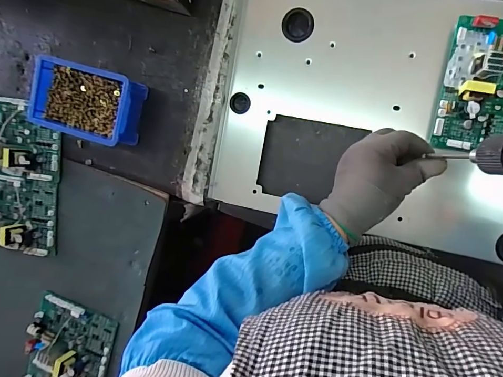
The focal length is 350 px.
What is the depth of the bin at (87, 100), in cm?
50.8
